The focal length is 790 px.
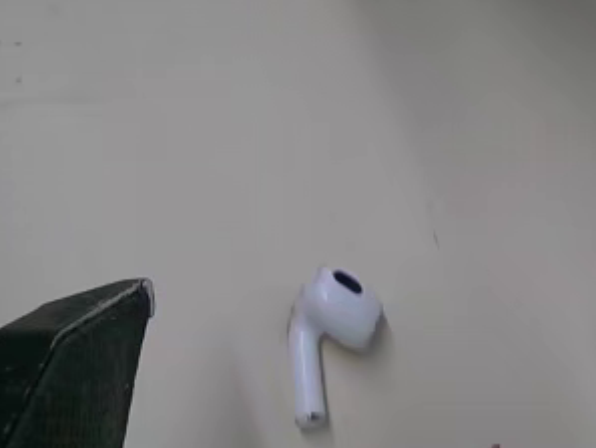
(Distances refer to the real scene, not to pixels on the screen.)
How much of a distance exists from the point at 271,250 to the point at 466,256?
0.04m

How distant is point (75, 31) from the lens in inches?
7.23

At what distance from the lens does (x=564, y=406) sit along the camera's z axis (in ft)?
0.48

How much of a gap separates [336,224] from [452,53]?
0.05m

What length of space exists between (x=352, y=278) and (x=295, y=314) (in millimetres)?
13

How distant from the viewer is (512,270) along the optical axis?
0.16 metres

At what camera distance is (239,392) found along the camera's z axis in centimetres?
14.9

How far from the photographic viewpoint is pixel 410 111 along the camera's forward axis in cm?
17.5

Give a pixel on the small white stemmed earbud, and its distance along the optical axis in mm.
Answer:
[330,320], 150 mm

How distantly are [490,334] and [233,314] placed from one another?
0.166ft

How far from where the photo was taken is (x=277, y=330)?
0.503 ft

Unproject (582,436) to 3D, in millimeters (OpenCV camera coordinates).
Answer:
(54, 40, 144)

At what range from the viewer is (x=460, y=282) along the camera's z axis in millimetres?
157

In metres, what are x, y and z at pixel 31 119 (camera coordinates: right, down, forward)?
(-0.057, -0.022, 0.174)

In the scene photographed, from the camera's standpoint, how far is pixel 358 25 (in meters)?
0.18
